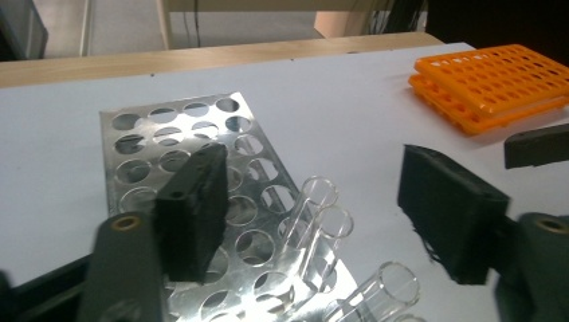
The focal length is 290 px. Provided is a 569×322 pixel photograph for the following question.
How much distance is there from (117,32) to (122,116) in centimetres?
206.0

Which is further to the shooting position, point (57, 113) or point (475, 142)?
point (475, 142)

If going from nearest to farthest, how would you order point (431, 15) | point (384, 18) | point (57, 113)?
1. point (57, 113)
2. point (431, 15)
3. point (384, 18)

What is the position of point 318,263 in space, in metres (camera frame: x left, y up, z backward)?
(-0.017, -0.050, -0.143)

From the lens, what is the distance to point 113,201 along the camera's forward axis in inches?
5.99

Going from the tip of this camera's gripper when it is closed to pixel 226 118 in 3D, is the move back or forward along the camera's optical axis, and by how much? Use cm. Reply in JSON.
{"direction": "forward", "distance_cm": 9.9}

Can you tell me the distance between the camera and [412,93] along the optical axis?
0.418 m

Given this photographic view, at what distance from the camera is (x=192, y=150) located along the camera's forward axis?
0.602 feet

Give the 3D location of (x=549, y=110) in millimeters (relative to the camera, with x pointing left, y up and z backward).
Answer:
(-382, 73, -416)

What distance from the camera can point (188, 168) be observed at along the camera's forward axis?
3.31 inches

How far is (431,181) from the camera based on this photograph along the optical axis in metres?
0.089

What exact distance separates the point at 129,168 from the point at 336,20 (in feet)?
6.612

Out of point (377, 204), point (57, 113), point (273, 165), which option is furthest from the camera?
point (57, 113)

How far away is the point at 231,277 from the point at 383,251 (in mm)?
148

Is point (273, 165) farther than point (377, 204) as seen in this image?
No

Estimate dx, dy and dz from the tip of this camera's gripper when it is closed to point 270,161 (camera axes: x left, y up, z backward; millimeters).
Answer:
(19, 2, -75)

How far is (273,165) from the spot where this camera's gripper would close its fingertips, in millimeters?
75

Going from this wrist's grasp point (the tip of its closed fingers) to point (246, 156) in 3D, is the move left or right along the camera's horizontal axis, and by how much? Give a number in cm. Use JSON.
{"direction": "left", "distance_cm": 3.4}

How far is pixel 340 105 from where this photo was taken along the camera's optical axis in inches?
14.68

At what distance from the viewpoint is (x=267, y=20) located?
2.280 m

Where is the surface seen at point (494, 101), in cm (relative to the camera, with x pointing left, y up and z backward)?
(-24.6, 7.0, -33.8)

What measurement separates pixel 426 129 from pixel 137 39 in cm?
196.5

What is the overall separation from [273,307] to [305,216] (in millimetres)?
51

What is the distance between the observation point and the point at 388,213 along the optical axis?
0.861 feet

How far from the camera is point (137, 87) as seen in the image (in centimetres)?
34.5

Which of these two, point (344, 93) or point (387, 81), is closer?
point (344, 93)

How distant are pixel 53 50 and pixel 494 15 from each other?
212.4 centimetres
